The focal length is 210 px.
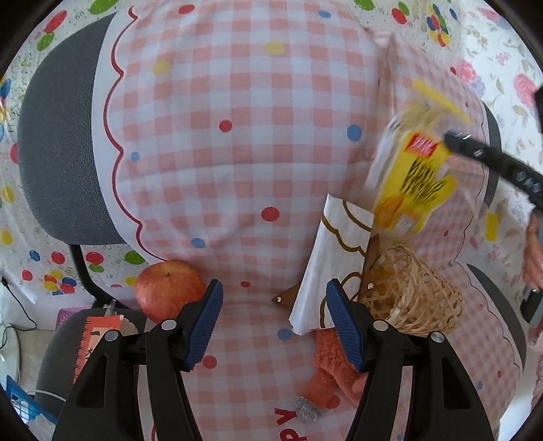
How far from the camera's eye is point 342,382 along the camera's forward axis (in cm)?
14.5

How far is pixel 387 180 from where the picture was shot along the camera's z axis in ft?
0.600

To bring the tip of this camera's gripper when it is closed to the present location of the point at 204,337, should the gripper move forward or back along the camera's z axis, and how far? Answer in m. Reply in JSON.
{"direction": "back", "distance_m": 0.048}

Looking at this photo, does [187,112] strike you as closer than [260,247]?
Yes

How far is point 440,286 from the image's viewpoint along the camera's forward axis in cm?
16.3

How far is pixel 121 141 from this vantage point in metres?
0.128

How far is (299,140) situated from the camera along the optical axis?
150 mm

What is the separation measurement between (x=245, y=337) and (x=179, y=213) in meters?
0.145

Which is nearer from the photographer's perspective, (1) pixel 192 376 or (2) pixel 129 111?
(2) pixel 129 111

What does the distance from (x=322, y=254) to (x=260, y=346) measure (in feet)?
0.388

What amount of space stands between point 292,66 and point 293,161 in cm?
7.9

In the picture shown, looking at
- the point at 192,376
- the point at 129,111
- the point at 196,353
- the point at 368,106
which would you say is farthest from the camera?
the point at 192,376

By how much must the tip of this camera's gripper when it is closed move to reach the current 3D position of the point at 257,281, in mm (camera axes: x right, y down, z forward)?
(-18, 25, 116)

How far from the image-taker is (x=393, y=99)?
0.152 m

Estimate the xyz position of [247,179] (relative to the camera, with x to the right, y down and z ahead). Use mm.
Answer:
(-21, -41, 162)

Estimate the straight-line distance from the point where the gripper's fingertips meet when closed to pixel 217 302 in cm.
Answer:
4.0

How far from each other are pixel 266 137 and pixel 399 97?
0.494 ft

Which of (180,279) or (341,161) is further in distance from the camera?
(180,279)

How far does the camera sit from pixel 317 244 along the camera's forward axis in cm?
17.2

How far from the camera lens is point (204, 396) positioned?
0.145 meters

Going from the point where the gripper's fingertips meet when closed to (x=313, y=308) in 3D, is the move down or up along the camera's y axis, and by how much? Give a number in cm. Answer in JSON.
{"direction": "down", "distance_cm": 3.4}

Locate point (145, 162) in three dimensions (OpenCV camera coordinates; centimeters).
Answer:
(-10.4, -5.6, 14.1)

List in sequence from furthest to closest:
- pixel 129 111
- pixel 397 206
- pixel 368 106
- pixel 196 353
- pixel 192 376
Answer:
1. pixel 397 206
2. pixel 192 376
3. pixel 368 106
4. pixel 129 111
5. pixel 196 353

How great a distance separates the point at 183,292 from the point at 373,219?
210 millimetres

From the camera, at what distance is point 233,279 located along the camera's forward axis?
0.807ft

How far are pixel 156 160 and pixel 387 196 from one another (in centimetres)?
22.2

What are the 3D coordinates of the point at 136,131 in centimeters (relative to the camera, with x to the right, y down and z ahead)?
(-11.0, -8.0, 12.8)
